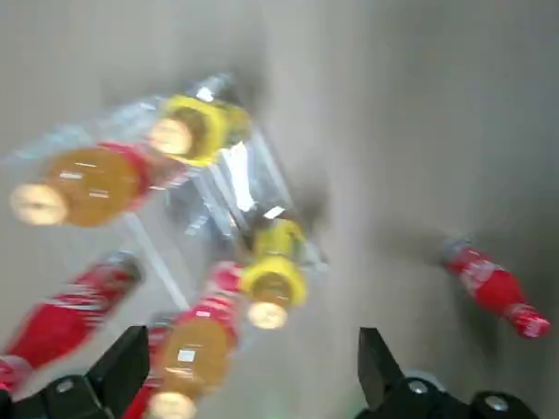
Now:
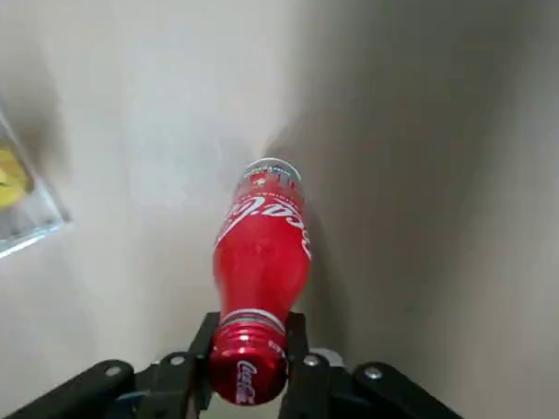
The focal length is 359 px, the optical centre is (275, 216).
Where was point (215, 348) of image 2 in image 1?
on the gripper
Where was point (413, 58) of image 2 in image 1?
[548, 130]
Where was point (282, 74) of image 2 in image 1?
[461, 149]
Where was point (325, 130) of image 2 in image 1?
[489, 180]
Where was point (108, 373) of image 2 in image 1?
on the gripper
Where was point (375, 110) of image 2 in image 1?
[523, 164]
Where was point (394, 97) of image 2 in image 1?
[536, 155]
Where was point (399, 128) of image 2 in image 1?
[539, 173]
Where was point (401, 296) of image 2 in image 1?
[544, 284]
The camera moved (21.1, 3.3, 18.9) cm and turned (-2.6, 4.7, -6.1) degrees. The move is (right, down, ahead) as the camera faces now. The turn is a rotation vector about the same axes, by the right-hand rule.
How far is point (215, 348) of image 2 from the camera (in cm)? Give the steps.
In image 1: it moves with the camera, so can't triangulate
Depth by eye ≈ 12.5 cm
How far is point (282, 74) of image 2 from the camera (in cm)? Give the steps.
In image 1: (461, 149)
Lens distortion: small
With the camera's turn undone = (461, 149) rotated by (2.6, -4.7, 6.1) degrees = (433, 153)
Parallax in x = 433 - 282 = 151 px
Pixels from centre = 433 - 275 = 158 px
Depth = (focal length × move right - pixels from centre × move ahead) / parallax = (359 × 21.1 - 158 × 18.9) / 151 = (7574.9 - 2986.2) / 151 = 4588.7 / 151 = 30.4 cm
